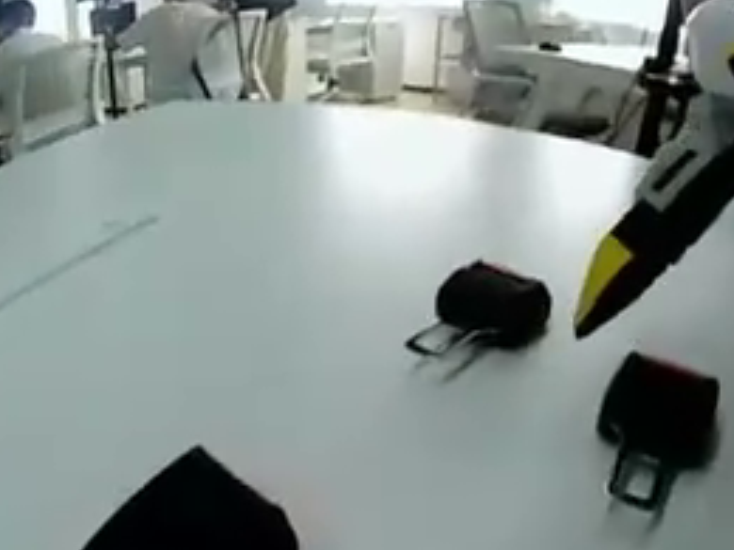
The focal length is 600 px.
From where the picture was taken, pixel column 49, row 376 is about thirty centimetres away.
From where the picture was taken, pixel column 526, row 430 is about twenty-four centimetres away.
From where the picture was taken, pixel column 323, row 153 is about sixty-three centimetres away.
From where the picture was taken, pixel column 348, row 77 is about four hundred twenty-four centimetres away.
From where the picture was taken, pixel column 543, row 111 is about two hundred eighteen centimetres away.
